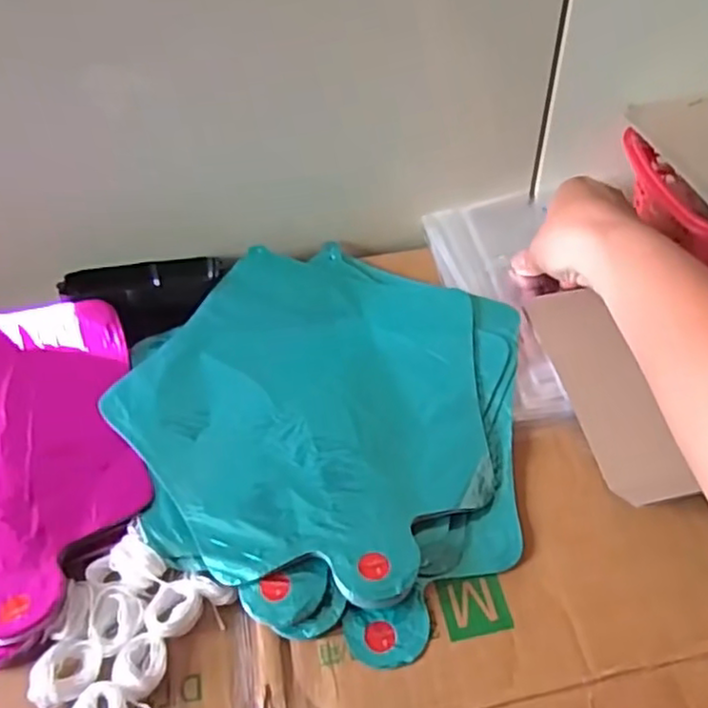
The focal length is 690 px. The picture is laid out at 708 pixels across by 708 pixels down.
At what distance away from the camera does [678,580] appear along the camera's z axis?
35.0 centimetres

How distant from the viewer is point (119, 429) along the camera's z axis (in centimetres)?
42.0

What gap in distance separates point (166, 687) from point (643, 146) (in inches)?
17.77

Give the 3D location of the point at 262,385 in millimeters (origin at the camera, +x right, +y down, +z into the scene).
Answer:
(-58, 20, 440)

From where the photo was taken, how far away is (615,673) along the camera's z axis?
0.322 meters

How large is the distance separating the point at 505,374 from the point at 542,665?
173 millimetres

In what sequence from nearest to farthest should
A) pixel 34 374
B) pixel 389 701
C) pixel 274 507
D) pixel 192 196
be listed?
1. pixel 389 701
2. pixel 274 507
3. pixel 34 374
4. pixel 192 196

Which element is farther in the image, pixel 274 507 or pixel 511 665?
pixel 274 507

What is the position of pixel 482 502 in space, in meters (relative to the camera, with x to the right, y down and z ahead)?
(0.072, 0.083, 0.379)

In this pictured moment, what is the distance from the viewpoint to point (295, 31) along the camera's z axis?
714 millimetres

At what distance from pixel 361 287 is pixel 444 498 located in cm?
18.4

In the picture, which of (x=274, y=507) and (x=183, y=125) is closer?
(x=274, y=507)

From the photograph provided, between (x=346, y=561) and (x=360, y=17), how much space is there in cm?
58.2

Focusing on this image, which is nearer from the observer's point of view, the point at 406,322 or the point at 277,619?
the point at 277,619

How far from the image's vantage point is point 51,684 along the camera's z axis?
32.3cm

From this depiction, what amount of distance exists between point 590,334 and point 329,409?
0.181 m

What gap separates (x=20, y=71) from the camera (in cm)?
54.9

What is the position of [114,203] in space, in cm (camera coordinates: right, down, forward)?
(-20.7, -13.0, 60.3)

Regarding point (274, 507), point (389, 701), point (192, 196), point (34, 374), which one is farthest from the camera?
point (192, 196)

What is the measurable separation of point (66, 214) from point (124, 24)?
0.723 ft

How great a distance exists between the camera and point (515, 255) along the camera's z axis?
510mm

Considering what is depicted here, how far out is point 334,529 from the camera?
357mm

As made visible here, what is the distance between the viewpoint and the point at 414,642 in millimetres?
334
